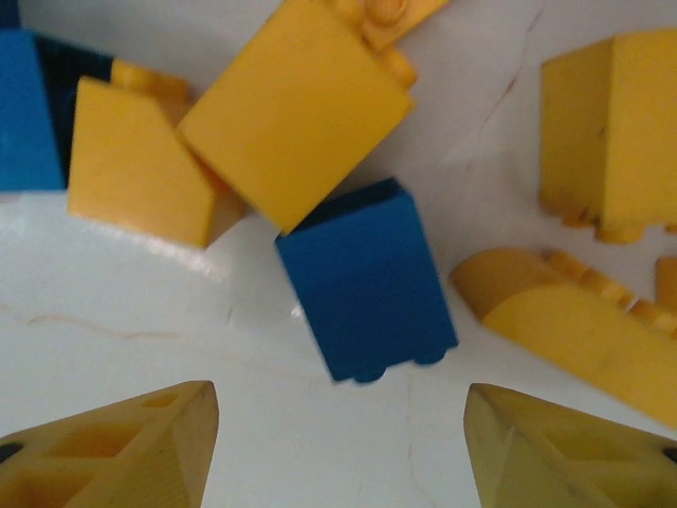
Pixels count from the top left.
Between pixel (x=104, y=373) and the blue brick located at (x=365, y=280), the one more in the foreground is the blue brick located at (x=365, y=280).
Of pixel (x=317, y=84) and pixel (x=116, y=355), the lower depth value goes to pixel (x=317, y=84).
The depth of pixel (x=382, y=492) is 14.9 cm.
The estimated distance from the blue brick located at (x=365, y=280) to pixel (x=382, y=492) is 9.9 cm.
Pixel (x=260, y=231) has a depth from the camera of 12.2 cm.
